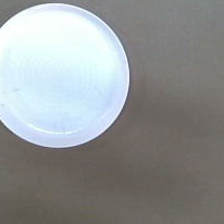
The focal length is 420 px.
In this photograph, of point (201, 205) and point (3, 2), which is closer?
point (3, 2)

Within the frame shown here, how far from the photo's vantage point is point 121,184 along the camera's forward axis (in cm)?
57.9

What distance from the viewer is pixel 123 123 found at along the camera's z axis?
0.559m

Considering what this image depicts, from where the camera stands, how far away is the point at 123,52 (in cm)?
52.3

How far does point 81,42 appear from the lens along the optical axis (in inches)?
20.83

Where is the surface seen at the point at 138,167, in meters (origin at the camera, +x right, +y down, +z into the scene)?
(0.035, 0.076, 0.574)

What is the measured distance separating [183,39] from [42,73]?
0.608ft

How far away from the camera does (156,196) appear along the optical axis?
0.583 metres

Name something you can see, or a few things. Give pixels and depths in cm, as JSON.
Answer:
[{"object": "pale pink plate", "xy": [57, 74], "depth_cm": 54.1}]

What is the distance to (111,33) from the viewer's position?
518 millimetres

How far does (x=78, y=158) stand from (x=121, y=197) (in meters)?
0.081

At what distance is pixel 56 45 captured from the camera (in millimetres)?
531

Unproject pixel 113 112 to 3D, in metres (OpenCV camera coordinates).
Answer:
(0.002, 0.001, 0.543)

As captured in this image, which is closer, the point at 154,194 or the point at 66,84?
the point at 66,84

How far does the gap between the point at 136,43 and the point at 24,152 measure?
0.687ft

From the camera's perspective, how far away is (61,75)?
54.1 centimetres

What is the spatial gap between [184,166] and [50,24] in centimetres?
25.7
